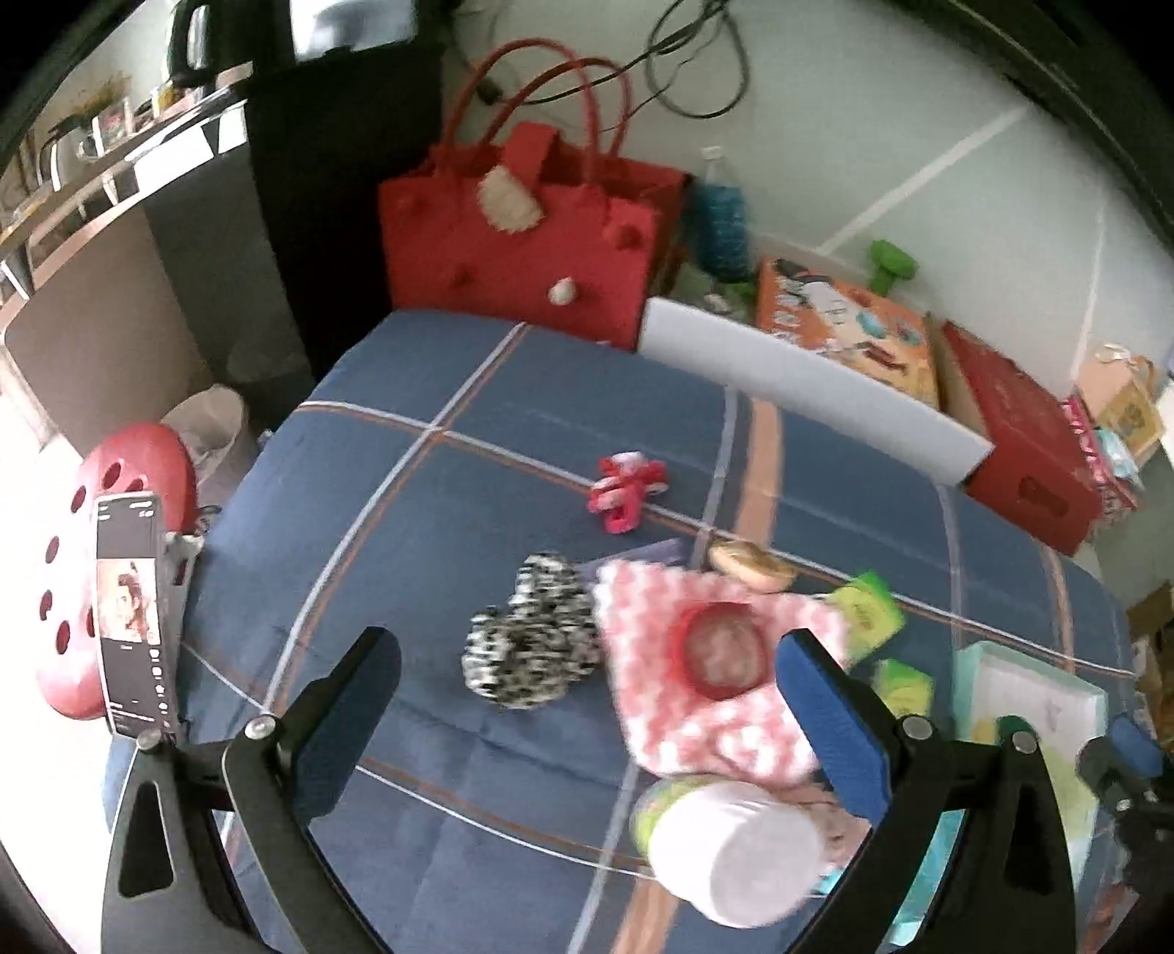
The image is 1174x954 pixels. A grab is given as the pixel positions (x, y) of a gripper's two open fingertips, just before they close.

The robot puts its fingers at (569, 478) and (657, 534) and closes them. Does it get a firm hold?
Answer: Yes

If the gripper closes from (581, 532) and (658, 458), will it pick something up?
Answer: Yes

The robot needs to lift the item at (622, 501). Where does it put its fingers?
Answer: [[585, 466], [657, 518]]

